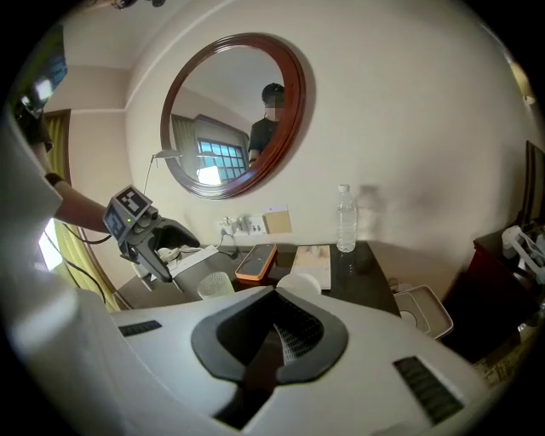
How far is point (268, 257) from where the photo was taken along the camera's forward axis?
449mm

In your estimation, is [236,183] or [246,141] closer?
[246,141]

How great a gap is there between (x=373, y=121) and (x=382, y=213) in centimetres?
31.2

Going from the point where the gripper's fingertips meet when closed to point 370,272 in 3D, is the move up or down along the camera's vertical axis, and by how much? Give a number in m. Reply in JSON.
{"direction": "down", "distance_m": 0.089}

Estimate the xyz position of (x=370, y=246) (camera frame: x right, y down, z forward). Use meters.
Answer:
(0.376, 0.101, 0.429)

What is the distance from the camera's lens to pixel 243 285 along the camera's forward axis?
0.367 metres

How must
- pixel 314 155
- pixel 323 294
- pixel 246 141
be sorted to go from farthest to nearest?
1. pixel 246 141
2. pixel 314 155
3. pixel 323 294

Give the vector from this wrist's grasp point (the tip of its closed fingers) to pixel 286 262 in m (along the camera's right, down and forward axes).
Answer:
(0.048, 0.093, 0.327)

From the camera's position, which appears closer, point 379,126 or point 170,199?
point 379,126

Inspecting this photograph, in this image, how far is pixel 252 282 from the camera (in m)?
0.374

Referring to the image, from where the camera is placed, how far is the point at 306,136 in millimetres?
373

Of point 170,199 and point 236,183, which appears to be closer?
point 236,183

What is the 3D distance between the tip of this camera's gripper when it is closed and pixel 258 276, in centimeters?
29.2

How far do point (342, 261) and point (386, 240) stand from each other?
0.226 meters

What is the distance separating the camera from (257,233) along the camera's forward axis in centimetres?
56.9

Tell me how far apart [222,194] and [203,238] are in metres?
0.366

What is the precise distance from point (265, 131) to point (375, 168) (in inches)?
15.39

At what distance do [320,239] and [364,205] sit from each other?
0.208 meters

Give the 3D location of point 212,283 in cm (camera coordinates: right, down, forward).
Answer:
(-15.2, 15.4, 27.6)

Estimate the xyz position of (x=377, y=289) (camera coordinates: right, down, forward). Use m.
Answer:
(0.248, 0.167, 0.237)

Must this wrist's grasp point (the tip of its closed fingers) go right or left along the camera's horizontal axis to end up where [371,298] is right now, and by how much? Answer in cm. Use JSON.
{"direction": "right", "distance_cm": 22.9}

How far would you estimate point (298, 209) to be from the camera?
0.475m

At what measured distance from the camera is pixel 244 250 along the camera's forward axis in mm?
577

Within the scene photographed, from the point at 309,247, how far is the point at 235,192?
36.2cm

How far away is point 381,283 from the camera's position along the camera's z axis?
24.6 cm

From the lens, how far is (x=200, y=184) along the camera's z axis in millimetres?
557

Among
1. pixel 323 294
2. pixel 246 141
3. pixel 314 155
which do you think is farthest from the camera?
pixel 246 141
